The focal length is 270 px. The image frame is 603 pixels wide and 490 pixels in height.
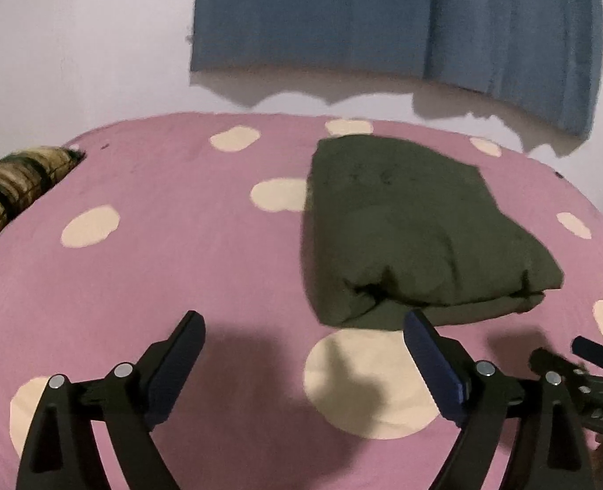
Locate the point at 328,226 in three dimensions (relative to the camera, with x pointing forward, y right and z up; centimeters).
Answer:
(22.4, 2.2, 1.6)

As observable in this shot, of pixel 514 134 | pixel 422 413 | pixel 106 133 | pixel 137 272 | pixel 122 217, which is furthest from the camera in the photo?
pixel 514 134

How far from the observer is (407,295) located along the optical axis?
19.0 centimetres

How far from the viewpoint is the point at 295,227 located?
31.3 centimetres

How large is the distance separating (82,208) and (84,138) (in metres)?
0.527

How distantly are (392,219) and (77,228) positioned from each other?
408mm

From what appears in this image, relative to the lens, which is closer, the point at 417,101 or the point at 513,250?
the point at 513,250

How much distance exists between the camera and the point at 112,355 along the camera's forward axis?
0.560 ft

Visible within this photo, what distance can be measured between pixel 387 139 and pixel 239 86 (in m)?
0.617

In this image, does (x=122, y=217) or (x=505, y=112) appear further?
(x=505, y=112)

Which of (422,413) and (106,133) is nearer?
(422,413)

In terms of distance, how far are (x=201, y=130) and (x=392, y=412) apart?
24.21 inches

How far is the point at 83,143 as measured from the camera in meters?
0.574

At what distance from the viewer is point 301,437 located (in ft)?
0.463

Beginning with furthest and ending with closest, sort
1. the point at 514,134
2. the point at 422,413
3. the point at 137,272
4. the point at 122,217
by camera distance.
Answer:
the point at 514,134 → the point at 122,217 → the point at 137,272 → the point at 422,413

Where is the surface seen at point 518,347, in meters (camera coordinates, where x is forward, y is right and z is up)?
(0.183, 0.207, -0.099)

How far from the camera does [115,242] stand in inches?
10.95

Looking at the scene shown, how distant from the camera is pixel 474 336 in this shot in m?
0.199

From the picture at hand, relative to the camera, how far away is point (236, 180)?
0.397 metres

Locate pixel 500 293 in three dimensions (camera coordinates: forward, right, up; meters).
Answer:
(0.188, 0.174, -0.043)

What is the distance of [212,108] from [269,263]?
0.760 m

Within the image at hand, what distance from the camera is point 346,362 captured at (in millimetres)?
188

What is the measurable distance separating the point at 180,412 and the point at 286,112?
0.847 m
